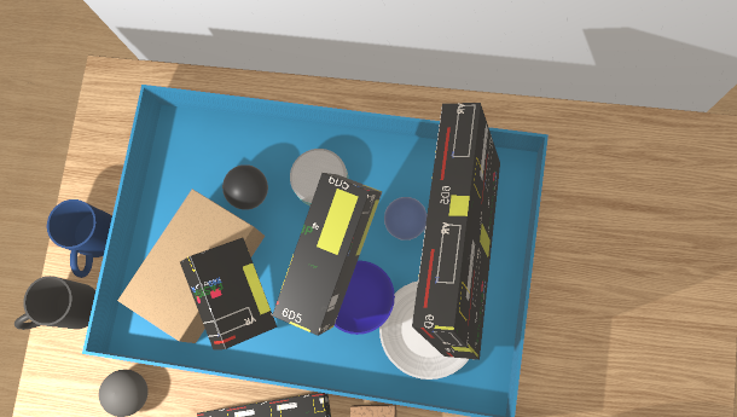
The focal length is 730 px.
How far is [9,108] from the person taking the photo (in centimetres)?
206.4

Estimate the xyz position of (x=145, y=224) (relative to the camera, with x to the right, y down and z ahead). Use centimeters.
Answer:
(-34.2, 2.5, 112.4)

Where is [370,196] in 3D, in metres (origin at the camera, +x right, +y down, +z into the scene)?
(0.002, -0.015, 0.947)

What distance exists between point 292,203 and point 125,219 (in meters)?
0.25

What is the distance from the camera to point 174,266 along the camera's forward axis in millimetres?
1029

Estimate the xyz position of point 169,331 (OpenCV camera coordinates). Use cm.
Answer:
(-27.6, 17.1, 101.0)

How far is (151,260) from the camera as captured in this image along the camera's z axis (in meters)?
1.03

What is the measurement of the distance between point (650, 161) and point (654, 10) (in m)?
0.22

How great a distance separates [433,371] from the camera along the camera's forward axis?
1.02 metres

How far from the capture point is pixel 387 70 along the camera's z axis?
1.30 meters

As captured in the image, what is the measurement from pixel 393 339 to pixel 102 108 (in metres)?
0.59

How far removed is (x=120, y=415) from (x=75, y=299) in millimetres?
175

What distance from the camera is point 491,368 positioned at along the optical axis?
1033 millimetres

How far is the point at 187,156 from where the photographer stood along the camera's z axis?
3.748 feet

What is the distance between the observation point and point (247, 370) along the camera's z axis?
1.06m

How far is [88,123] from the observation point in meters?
1.17
